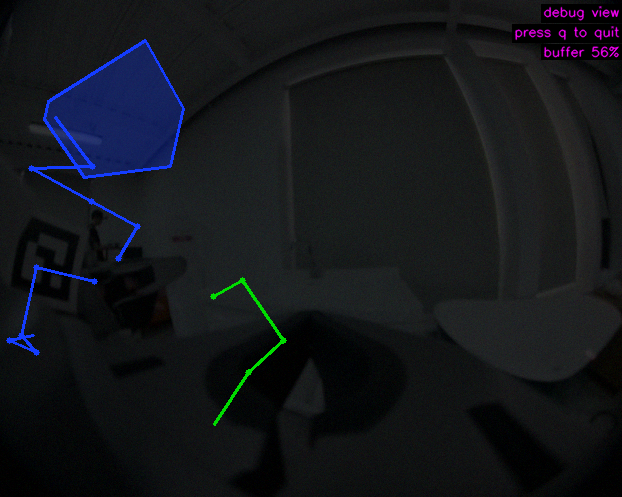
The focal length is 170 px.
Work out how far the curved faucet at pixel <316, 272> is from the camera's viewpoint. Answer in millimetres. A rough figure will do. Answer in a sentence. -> In this image, the depth of the curved faucet at pixel <316, 272> is roughly 1030 millimeters.
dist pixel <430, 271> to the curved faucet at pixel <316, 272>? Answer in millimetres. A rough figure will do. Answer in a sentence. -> Measured in 3D, the distance from pixel <430, 271> to the curved faucet at pixel <316, 272> is 760 millimeters.
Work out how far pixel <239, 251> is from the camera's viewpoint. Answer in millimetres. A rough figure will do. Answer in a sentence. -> The distance between the lens and pixel <239, 251> is 1345 millimeters.
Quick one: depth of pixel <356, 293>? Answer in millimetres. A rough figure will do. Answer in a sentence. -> The camera is separated from pixel <356, 293> by 713 millimeters.
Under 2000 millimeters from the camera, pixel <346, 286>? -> Yes.
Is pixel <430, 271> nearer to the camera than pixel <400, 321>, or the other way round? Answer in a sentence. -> When pixel <400, 321> and pixel <430, 271> are compared by distance to the camera, the closer is pixel <400, 321>.
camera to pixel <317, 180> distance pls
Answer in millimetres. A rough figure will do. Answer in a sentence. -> Pixel <317, 180> lies at roughly 1209 millimeters from the camera.
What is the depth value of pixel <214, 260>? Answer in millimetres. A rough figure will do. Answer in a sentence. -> The camera is separated from pixel <214, 260> by 1483 millimeters.
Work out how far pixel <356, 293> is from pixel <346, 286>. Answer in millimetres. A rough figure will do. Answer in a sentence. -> From pixel <356, 293> to pixel <346, 286> it is 131 millimeters.
